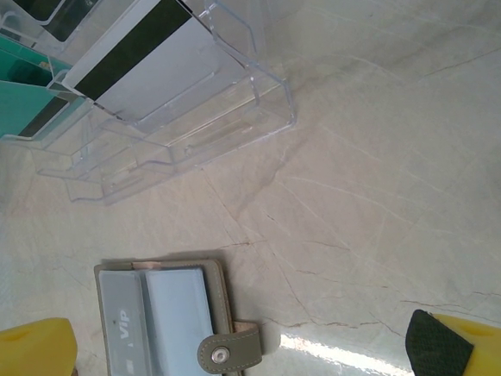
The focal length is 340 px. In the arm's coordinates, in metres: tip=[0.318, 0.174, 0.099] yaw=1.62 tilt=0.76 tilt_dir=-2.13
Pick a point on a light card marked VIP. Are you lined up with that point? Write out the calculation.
Light card marked VIP: at (125, 329)
Spot straight below the gripper: (356, 269)
Gap right in the picture ≈ -0.185 m
Gap up in the picture ≈ -0.073 m
Picture right, in the arm's axes = (cos(yaw), sin(yaw)) = (cos(1.62), sin(1.62)) = (-0.049, 0.999)
Picture up, in the arm's axes = (-sin(yaw), cos(yaw)) = (-0.999, -0.049)
Move = gap right * picture right + gap up * picture up = -0.185 * (-0.049, 0.999) + (-0.073) * (-0.999, -0.049) = (0.082, -0.181) m
Target = tip + move = (0.318, 0.174) + (0.082, -0.181) = (0.400, -0.007) m
Distance to move = sqrt(0.082^2 + (-0.181)^2) = 0.199 m
Lined up (within 0.02 m)? 0.199 >= 0.02, so no
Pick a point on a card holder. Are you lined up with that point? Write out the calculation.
Card holder: at (173, 339)
Spot straight below the gripper: (356, 269)
Gap right in the picture ≈ -0.127 m
Gap up in the picture ≈ -0.067 m
Picture right, in the arm's axes = (cos(yaw), sin(yaw)) = (cos(1.62), sin(1.62)) = (-0.049, 0.999)
Picture up, in the arm's axes = (-sin(yaw), cos(yaw)) = (-0.999, -0.049)
Move = gap right * picture right + gap up * picture up = -0.127 * (-0.049, 0.999) + (-0.067) * (-0.999, -0.049) = (0.073, -0.124) m
Target = tip + move = (0.318, 0.174) + (0.073, -0.124) = (0.391, 0.050) m
Distance to move = sqrt(0.073^2 + (-0.124)^2) = 0.144 m
Lined up (within 0.02 m)? 0.144 >= 0.02, so no
